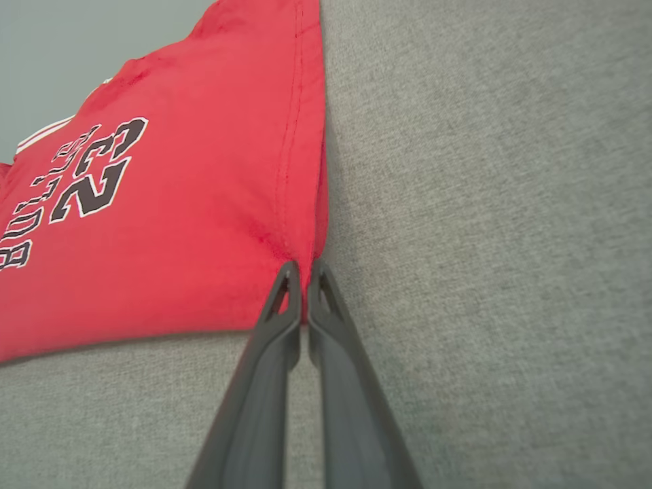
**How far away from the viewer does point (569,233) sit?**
About 10.0 cm.

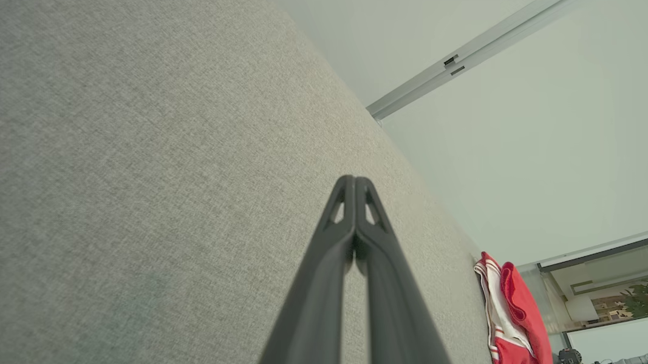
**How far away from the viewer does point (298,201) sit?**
About 23.4 cm.

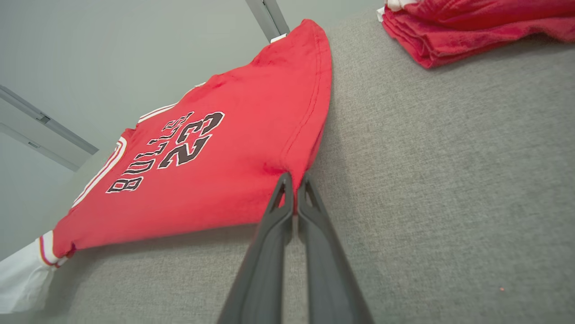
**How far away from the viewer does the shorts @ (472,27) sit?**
About 14.4 cm.

